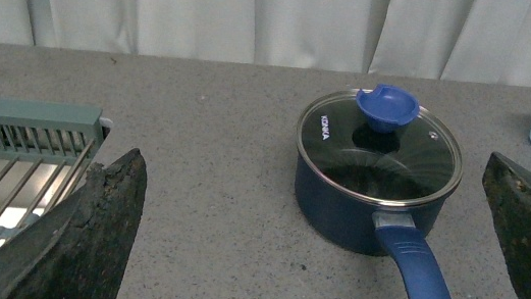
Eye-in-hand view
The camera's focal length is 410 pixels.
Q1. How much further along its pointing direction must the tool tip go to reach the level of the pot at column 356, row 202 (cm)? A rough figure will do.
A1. 18 centimetres

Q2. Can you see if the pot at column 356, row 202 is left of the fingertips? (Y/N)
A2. N

